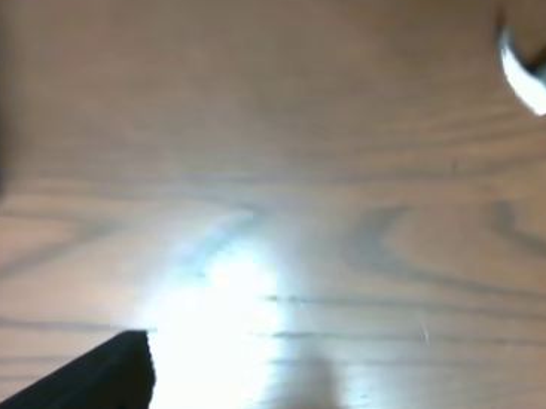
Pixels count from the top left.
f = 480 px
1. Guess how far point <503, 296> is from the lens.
About 25.2 cm.
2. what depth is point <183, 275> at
About 28.0 cm.
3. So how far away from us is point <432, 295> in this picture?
About 25.8 cm.
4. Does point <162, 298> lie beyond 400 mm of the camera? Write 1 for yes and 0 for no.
0
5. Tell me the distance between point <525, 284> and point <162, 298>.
About 20.2 cm.
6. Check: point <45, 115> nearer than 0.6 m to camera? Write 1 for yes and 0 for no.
1
